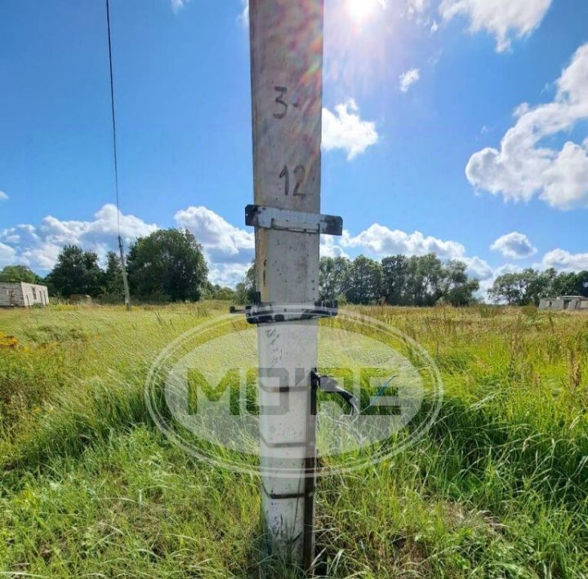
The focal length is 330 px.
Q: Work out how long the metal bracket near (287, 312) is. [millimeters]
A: 305 millimetres
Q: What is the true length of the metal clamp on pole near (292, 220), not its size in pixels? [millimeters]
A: 274 millimetres
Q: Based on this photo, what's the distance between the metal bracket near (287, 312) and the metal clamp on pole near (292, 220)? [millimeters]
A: 260 millimetres
